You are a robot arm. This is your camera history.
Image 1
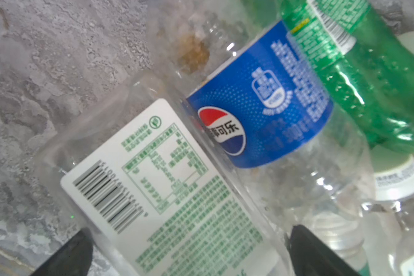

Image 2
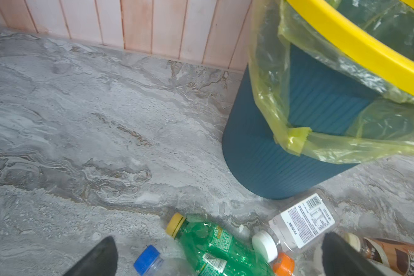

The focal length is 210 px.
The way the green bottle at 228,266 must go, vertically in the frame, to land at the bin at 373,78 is up.
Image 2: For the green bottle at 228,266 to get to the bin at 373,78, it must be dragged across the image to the right.
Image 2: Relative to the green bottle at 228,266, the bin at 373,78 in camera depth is closer.
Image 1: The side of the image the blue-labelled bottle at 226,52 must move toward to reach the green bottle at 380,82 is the right.
